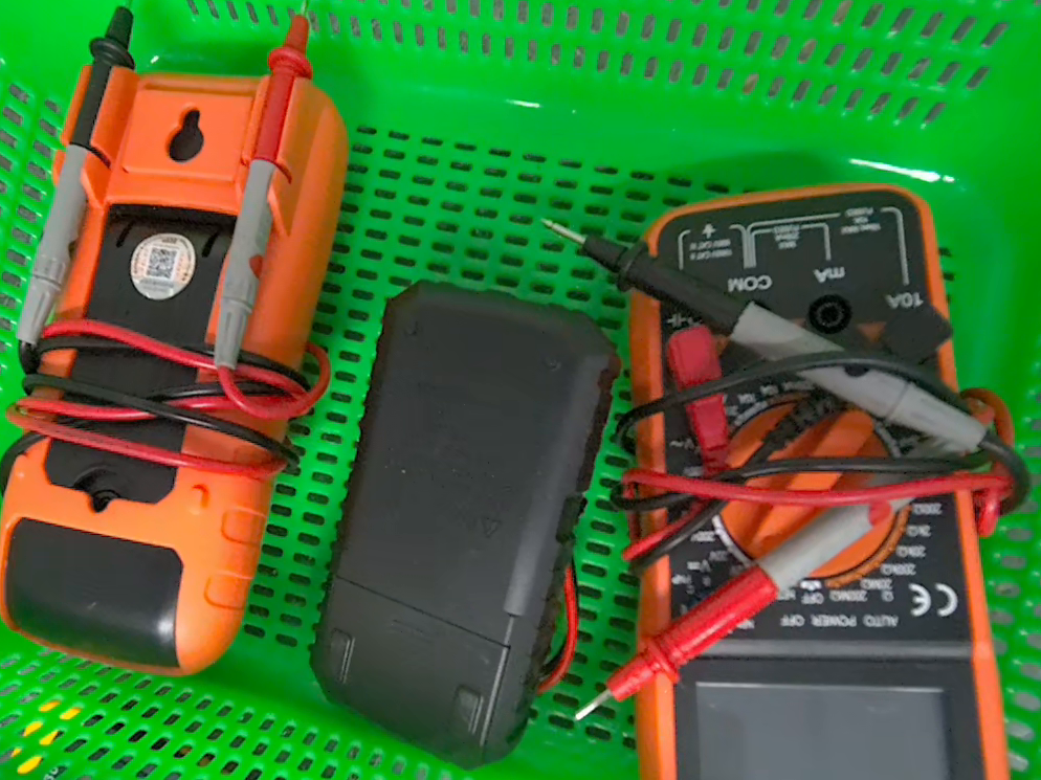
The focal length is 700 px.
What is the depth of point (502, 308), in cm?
18.6
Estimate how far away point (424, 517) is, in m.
0.193
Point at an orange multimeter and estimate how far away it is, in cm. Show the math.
Position in the image: (144, 464)
Edges: (123, 664), (221, 77)
Size in the image = sqrt((221 - 123)^2 + (664 - 77)^2) = 595 px
Real size ≈ 16.3 cm
Depth = focal length * real size / size in the image = 700 * 16.3 / 595 = 19.2 cm
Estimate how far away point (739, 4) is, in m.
0.184
